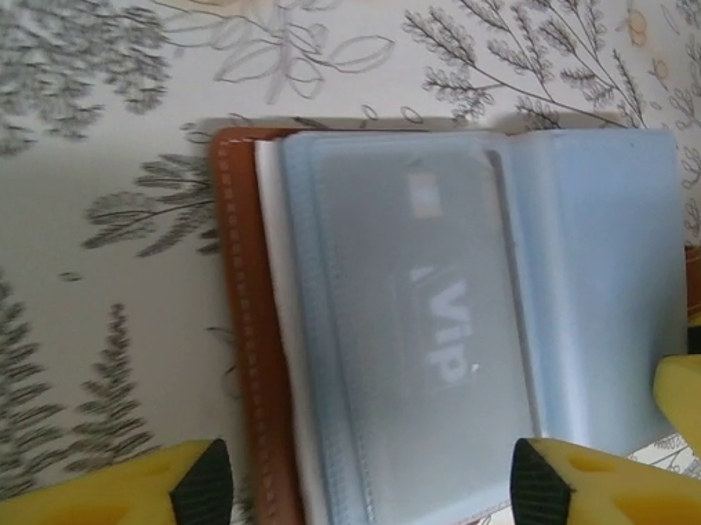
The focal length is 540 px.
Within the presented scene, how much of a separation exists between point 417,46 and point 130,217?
0.089m

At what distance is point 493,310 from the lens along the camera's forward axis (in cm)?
13.8

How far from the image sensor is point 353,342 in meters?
0.119

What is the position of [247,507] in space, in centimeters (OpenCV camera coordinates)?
(-2.2, 5.4, 11.6)

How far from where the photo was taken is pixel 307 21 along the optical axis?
0.133m

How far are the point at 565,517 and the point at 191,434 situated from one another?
7.5cm

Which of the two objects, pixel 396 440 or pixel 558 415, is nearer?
pixel 396 440

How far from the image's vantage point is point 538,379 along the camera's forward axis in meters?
0.143

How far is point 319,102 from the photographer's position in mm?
133

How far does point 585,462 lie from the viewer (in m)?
0.079

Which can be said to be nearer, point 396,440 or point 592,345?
point 396,440

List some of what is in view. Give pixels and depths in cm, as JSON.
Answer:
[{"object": "grey credit card marked VIP", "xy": [446, 295], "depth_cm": 13.2}]

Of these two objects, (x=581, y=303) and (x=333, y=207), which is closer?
(x=333, y=207)

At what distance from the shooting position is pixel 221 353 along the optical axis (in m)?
0.117

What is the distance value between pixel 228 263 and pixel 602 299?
0.108 meters

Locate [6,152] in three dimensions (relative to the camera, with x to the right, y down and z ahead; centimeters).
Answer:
(-6.5, -2.1, 10.1)

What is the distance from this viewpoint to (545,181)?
150 mm

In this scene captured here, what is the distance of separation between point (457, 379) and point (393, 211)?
44 mm
